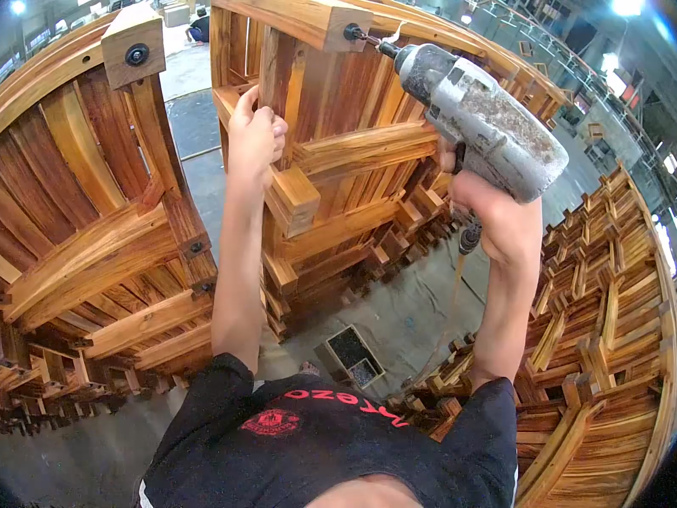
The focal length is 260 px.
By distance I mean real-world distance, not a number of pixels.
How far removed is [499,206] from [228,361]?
0.362m

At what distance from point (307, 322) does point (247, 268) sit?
3.856ft

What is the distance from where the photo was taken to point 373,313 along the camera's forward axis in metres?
1.588

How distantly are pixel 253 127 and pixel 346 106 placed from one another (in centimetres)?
22.1

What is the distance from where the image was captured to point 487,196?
0.494 ft

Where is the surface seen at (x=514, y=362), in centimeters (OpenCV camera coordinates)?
(24.4, 15.1, 27.5)

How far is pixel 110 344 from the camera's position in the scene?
1.373 feet

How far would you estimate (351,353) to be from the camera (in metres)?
1.429

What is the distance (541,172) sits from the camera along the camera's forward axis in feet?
0.340

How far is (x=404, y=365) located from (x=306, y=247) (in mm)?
1096

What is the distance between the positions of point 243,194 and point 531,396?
104.9 cm

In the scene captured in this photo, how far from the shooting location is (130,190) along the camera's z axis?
0.912 feet

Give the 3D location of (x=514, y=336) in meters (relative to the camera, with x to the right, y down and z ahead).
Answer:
(0.214, 0.100, 0.251)

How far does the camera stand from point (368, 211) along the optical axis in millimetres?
797

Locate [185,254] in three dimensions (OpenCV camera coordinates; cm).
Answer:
(-20.2, 0.2, 30.3)

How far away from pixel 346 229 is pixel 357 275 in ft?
2.082

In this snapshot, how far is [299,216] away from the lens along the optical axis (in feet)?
1.246

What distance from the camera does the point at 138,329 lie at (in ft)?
1.537
